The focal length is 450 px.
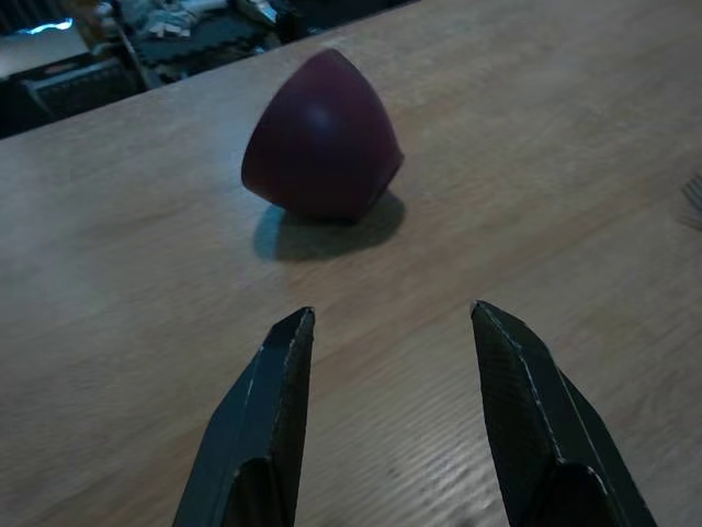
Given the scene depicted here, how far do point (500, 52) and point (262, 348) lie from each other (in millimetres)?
395

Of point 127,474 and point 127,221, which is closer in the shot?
point 127,474

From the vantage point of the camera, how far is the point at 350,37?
0.446m

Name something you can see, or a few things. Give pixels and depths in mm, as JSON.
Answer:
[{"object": "mug", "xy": [320, 138], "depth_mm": 214}]

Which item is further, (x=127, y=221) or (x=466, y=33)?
(x=466, y=33)

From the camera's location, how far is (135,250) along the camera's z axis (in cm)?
25.8

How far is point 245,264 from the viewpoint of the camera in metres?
0.241

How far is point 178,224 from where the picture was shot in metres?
0.270

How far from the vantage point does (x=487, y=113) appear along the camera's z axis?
1.063 feet

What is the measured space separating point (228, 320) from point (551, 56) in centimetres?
34.1

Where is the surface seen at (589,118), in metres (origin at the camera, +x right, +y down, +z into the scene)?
(0.159, -0.097, 0.305)

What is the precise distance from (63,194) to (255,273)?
17.1 centimetres

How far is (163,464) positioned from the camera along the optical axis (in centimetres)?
17.2

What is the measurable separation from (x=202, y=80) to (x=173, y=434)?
33.2 centimetres

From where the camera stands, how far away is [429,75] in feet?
1.230

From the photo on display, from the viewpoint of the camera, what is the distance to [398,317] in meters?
0.210

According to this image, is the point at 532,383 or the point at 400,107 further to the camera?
the point at 400,107

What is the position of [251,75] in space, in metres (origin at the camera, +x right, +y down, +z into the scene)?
(-0.095, -0.169, 0.406)
